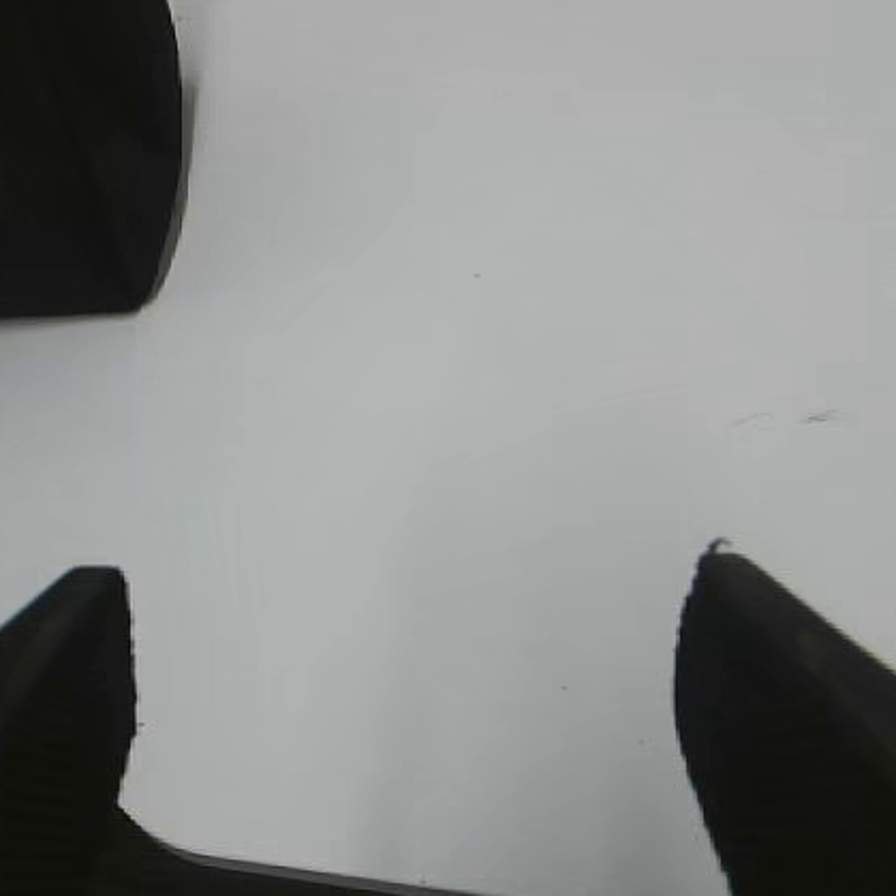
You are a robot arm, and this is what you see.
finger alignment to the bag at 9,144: 12.9 centimeters left and 1.2 centimeters up.
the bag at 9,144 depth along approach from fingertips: 26.6 centimeters.
